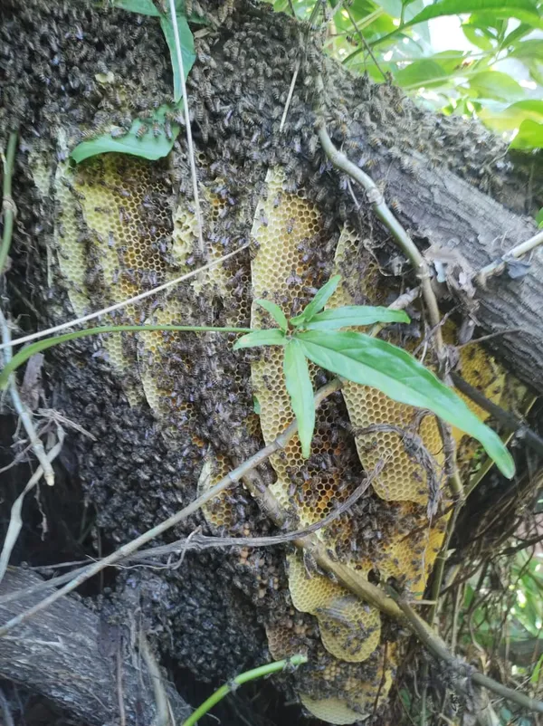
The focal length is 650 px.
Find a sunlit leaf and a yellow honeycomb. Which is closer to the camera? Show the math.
Sunlit leaf: pixel (399, 381), depth: about 36.4 cm
Yellow honeycomb: pixel (335, 613), depth: about 52.5 cm
Compare the depths: 36.4 < 52.5
Answer: sunlit leaf
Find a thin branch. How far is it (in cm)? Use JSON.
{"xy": [404, 243], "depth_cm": 45.3}
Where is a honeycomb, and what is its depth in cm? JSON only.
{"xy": [288, 276], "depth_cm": 49.4}
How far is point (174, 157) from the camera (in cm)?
49.0
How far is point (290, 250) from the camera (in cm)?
49.3
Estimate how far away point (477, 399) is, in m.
0.51
